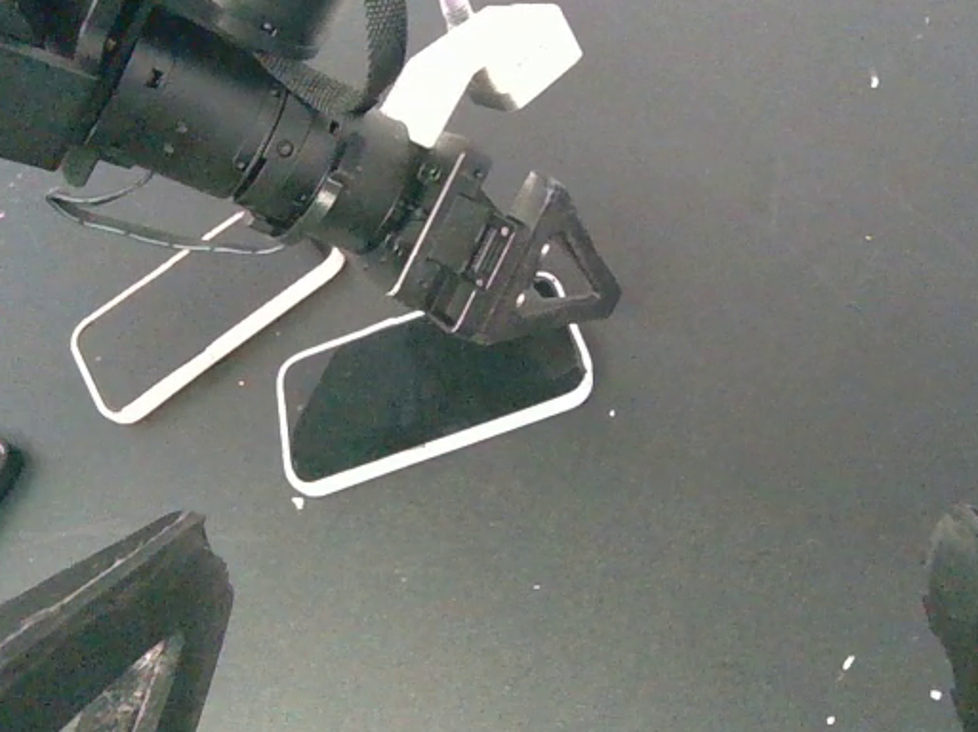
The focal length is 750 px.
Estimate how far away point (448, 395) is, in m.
0.37
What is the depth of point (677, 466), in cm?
32.7
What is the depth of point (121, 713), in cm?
8.0
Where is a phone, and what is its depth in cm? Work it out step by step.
Position in the image: (395, 395)
Edge pixels: (281, 434), (578, 330)
Apparent size = sqrt((578 - 281)**2 + (434 - 330)**2) = 315 px
True size ~ 15.7 cm
Depth = focal length * true size / apparent size = 750 * 15.7 / 315 = 37.4 cm
